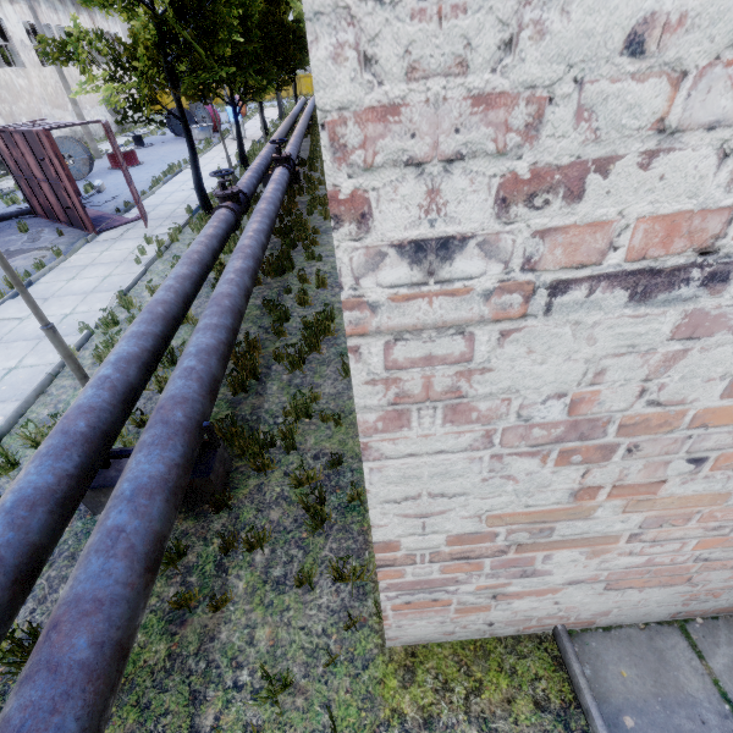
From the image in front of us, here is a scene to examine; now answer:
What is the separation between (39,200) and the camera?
576 inches

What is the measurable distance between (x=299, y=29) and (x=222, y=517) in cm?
3981

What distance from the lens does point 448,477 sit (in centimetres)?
191

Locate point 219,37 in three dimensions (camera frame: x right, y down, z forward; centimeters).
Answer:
(-396, -884, 1050)

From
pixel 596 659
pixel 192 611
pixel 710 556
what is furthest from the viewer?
pixel 192 611

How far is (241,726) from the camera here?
3.01 meters

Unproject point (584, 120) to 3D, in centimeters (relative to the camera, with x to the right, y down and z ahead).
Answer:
(55, -63, 102)

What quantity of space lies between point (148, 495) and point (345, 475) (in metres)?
2.20

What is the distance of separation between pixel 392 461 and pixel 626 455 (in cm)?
113

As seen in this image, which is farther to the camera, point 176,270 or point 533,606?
point 176,270

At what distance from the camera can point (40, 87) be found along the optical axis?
2825 cm

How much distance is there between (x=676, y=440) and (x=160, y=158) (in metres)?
30.6

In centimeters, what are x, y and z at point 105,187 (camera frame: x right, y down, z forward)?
(-1274, -872, 1888)

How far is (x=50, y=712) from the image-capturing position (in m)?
2.15

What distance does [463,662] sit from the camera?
324cm

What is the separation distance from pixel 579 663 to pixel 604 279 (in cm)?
328

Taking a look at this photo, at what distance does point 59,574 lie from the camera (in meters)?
4.05

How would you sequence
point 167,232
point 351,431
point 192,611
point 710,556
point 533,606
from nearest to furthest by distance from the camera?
point 710,556, point 533,606, point 192,611, point 351,431, point 167,232

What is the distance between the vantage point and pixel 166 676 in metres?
3.29

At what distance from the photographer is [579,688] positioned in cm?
297

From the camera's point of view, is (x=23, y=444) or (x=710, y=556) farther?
(x=23, y=444)

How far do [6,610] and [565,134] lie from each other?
4404mm

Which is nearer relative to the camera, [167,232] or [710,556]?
[710,556]
